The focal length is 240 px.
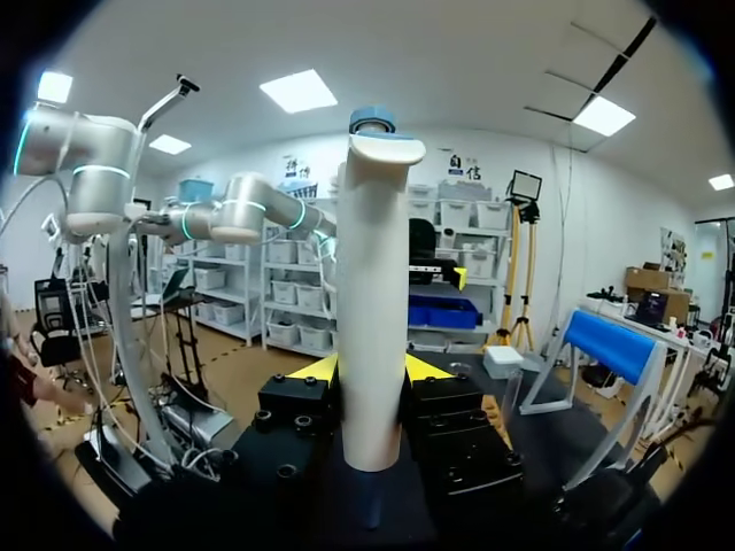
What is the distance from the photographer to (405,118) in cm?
232.0

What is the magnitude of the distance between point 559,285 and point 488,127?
1.946 meters

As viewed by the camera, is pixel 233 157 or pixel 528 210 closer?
pixel 528 210

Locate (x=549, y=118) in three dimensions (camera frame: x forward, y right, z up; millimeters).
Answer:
(1634, 1834, 1547)

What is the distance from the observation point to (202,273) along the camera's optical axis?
2585 mm

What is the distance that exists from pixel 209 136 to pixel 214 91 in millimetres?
1164

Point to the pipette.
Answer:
(373, 299)

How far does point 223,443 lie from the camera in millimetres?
708

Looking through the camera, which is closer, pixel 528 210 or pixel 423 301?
pixel 528 210

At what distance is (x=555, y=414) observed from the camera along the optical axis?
382mm

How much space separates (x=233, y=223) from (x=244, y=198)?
0.069m

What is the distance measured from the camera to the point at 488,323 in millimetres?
1939

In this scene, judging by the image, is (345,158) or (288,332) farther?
(345,158)

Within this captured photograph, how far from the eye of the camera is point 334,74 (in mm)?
1580

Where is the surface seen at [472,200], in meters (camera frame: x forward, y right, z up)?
(2.333, 1.056, 0.717)

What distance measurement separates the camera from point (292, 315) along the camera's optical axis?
2.609m

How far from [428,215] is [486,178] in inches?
36.87

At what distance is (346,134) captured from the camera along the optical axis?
8.660ft
